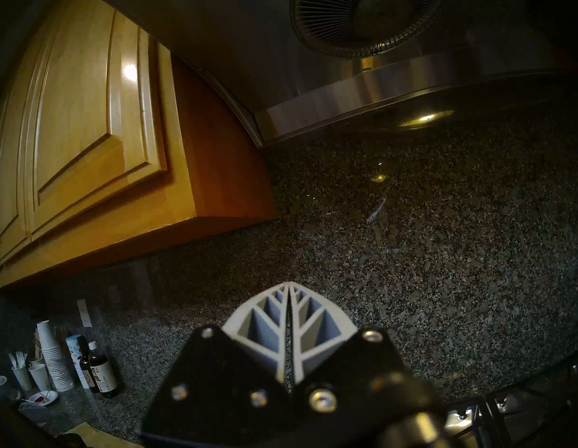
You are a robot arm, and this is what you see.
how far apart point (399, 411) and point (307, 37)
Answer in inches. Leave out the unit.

14.8

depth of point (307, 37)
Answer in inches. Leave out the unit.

11.1

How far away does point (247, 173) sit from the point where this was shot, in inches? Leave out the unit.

16.1

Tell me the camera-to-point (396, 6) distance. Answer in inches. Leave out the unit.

8.9

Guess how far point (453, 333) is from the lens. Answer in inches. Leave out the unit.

16.4

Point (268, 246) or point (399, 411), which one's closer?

point (399, 411)

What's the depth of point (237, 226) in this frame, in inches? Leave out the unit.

18.1

